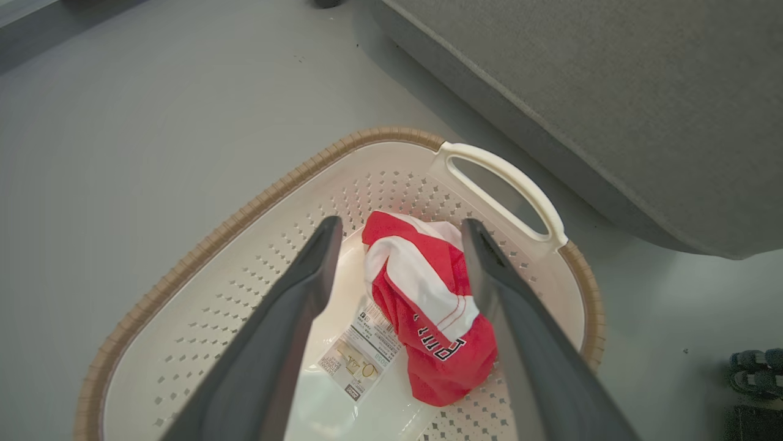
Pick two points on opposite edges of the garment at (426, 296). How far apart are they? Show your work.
Actual size ~ 18.0 cm
Edges: (399, 214), (460, 399)
Size in pixels = sqrt((460 - 399)**2 + (399 - 214)**2) = 195 px
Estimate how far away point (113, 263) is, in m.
0.32
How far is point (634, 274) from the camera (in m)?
0.39
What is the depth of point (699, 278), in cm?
39.3
